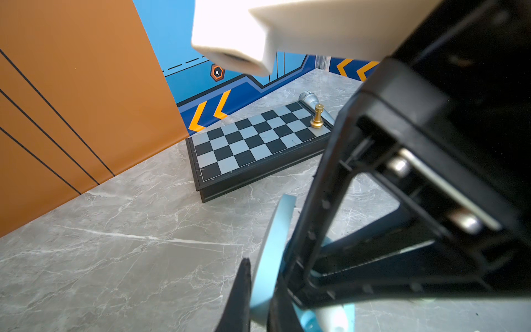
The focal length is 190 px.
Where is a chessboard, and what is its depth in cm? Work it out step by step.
Position in the image: (236, 153)
Opposite edges: (192, 171), (309, 123)
Apparent size = √((309 - 192)² + (171 - 123)²) = 126 px
Real size ≈ 27.6 cm
Depth = focal length × real size / apparent size = 190 × 27.6 / 126 = 41.6 cm
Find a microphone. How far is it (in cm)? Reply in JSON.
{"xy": [308, 98], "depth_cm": 49.6}
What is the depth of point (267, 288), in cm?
7.0
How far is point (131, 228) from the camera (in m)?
0.339
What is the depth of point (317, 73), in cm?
70.0
